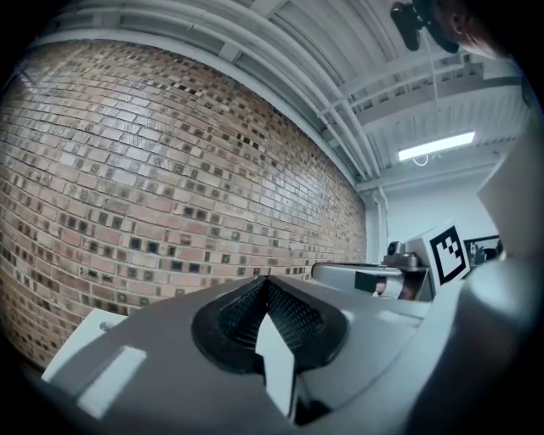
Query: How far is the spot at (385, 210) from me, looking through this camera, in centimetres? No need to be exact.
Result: 205 cm
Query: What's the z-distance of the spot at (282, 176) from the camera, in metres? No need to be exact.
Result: 0.93 m
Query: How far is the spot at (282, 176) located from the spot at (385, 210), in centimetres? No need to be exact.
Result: 254 cm
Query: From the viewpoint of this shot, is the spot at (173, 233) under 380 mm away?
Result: no
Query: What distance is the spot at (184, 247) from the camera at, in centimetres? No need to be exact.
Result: 49 cm
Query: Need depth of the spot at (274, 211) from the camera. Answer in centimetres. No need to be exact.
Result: 83 cm
